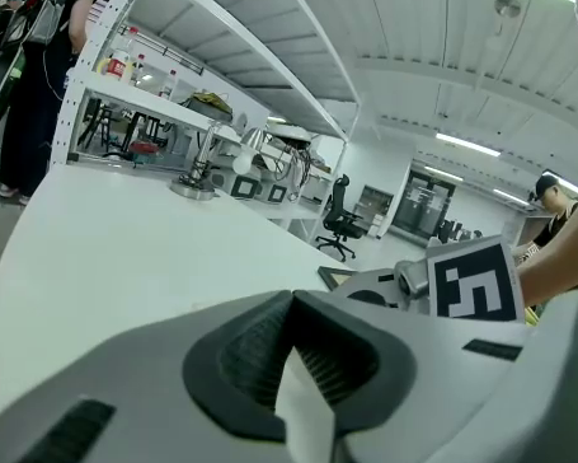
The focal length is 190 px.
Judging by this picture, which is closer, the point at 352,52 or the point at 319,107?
the point at 319,107

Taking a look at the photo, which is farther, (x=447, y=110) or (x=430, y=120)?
(x=430, y=120)

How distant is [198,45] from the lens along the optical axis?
0.654m

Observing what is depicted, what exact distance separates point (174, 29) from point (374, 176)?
4895mm

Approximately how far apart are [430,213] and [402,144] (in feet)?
6.817

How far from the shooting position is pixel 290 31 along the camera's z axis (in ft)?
2.681

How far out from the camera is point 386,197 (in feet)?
14.944

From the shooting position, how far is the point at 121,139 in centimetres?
250.4

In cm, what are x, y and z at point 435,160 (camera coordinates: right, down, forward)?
(402.4, -176.3, 423.9)

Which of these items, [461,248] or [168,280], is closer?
[461,248]

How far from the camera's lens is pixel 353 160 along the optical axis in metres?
4.639

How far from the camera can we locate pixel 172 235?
325 millimetres

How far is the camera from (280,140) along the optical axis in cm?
113.2

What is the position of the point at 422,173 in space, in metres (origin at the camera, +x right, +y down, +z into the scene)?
(3.704, -1.460, 4.490)

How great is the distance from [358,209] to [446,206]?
253.5 cm

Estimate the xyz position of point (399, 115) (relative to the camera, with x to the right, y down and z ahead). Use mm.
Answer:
(2335, -2323, 3165)

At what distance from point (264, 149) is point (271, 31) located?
0.910m

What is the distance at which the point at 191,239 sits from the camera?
0.342m

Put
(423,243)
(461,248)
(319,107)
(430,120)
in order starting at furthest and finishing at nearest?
1. (423,243)
2. (430,120)
3. (319,107)
4. (461,248)

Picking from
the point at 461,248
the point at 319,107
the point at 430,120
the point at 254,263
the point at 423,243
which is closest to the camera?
the point at 461,248

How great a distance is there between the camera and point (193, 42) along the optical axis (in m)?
0.635

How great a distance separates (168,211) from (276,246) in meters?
0.268

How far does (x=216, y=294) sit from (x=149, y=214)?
0.824 ft
